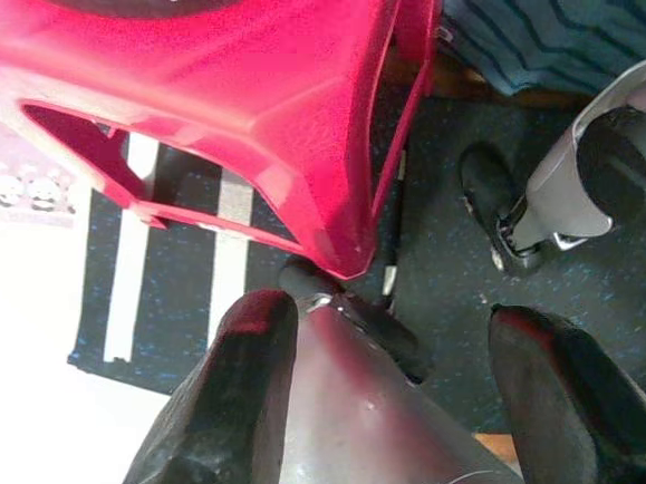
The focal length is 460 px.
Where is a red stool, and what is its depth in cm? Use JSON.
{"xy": [257, 86], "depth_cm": 21.1}
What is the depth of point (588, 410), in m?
0.063
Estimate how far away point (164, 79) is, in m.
0.204
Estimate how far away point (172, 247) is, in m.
0.667
